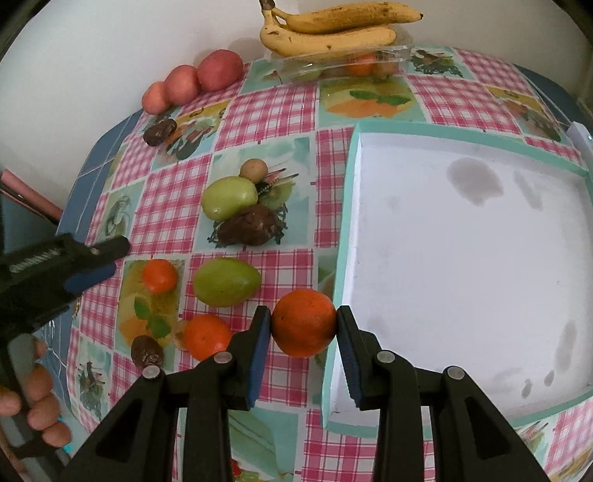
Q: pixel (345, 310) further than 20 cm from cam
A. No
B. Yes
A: A.
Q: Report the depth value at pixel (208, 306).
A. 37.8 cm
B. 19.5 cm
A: B.
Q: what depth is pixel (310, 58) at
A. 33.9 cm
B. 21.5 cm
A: B.
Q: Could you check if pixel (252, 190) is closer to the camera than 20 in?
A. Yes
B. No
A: A.
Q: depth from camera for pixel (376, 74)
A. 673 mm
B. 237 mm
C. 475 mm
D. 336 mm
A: B.
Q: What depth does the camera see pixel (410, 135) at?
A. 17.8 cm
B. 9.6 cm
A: A.
